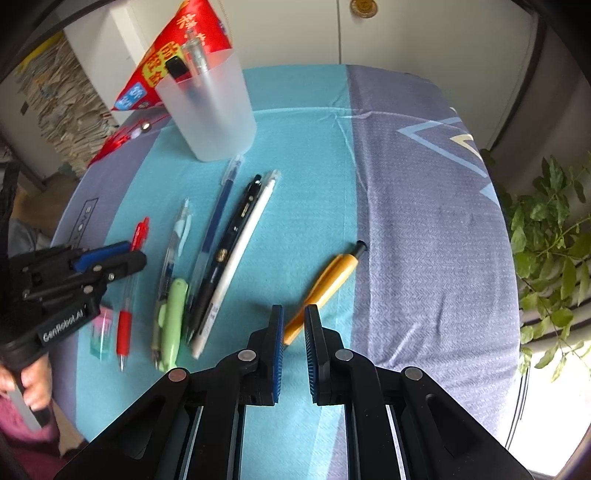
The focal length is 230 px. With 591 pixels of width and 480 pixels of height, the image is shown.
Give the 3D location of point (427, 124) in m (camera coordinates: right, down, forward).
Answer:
(0.150, -0.143, 0.194)

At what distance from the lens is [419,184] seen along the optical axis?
16.5cm

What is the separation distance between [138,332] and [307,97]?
0.302 m

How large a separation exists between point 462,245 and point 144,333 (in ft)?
0.830

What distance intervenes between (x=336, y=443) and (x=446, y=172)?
0.232 metres

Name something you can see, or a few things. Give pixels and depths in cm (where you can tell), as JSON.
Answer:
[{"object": "yellow pen", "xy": [332, 273], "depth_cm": 14.0}, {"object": "plant", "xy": [547, 236]}]

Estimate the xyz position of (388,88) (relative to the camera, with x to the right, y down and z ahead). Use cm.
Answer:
(13.1, -22.5, 23.3)

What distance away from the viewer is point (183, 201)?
7.36 inches

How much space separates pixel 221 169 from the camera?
19.6 centimetres

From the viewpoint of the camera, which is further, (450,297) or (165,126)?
(165,126)

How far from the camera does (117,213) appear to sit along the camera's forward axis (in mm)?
197

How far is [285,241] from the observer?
0.520 feet

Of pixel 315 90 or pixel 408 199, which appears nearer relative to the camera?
pixel 408 199

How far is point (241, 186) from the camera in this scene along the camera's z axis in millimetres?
183

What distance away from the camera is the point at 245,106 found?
0.169 m

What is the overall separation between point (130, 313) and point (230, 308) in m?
0.092

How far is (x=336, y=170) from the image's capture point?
0.588 ft

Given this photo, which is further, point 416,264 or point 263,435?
point 416,264
